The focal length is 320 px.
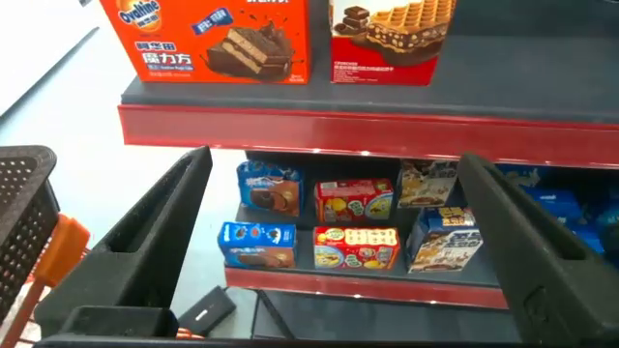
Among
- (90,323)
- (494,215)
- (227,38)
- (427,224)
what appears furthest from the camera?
(427,224)

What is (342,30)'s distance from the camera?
0.27 metres

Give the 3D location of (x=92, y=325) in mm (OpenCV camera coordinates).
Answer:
(-42, 29, 62)

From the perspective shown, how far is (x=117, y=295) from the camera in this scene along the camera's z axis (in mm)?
69

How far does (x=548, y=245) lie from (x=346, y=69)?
0.790ft

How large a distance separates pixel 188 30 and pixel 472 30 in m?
0.32

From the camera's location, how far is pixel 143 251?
80 mm

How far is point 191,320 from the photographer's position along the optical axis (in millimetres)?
898

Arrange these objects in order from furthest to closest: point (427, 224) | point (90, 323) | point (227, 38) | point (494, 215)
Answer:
point (427, 224) → point (227, 38) → point (494, 215) → point (90, 323)

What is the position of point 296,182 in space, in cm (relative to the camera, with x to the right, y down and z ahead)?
(-1.9, 1.1, 57.7)

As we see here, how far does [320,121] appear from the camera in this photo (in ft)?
0.94

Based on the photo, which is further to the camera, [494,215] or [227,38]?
[227,38]

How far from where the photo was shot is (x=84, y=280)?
71 mm

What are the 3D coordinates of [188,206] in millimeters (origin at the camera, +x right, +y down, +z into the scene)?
(-39, 10, 106)

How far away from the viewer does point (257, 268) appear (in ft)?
1.91

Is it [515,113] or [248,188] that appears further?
[248,188]

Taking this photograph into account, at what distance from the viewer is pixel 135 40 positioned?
28.7 centimetres

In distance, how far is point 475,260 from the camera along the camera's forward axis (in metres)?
0.58

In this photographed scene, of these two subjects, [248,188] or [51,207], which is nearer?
[51,207]

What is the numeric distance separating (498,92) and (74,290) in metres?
0.34

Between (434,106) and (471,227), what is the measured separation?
275 mm

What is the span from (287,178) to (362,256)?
19.1 centimetres

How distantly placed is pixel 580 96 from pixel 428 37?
16.3cm
